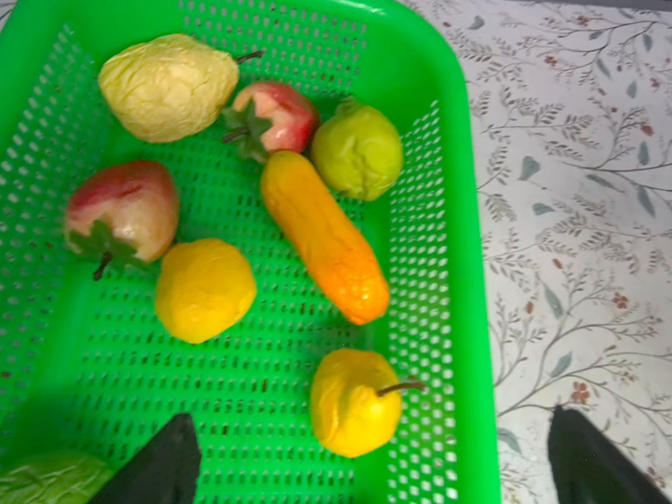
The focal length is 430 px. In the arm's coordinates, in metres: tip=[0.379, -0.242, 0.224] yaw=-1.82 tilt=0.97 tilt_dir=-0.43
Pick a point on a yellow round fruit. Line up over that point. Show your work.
Yellow round fruit: at (205, 284)
Spot straight below the gripper: (286, 436)
Error right in the picture ≈ -0.055 m
Error up in the picture ≈ 0.070 m
Picture right, in the arm's axes = (cos(yaw), sin(yaw)) = (cos(-1.82), sin(-1.82)) = (-0.247, -0.969)
Picture up, in the arm's axes = (-sin(yaw), cos(yaw)) = (0.969, -0.247)
Move = error right · picture right + error up · picture up = -0.055 · (-0.247, -0.969) + 0.070 · (0.969, -0.247) = (0.081, 0.036) m
New position = tip + move = (0.379, -0.242) + (0.081, 0.036) = (0.460, -0.206) m
Length of the move = √(0.081² + 0.036²) = 0.089 m
Already lined up (within 0.02 m)? 0.089 ≥ 0.02, so no
